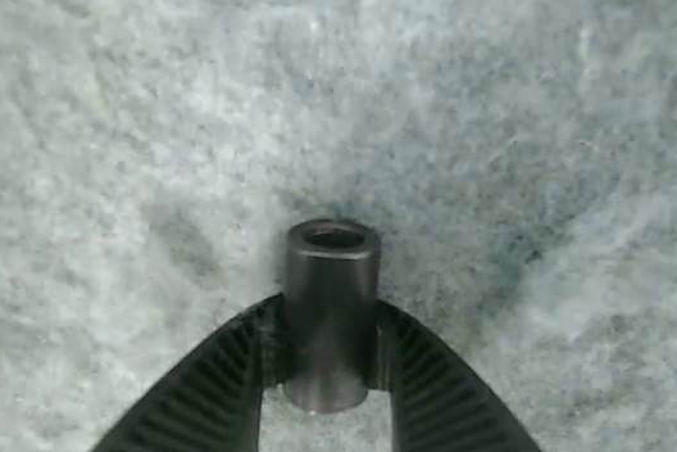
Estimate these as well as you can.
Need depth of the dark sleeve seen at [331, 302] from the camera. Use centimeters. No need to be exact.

10 centimeters

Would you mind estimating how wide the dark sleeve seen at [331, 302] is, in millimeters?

17 millimeters

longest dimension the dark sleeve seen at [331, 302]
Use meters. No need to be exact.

0.04 meters

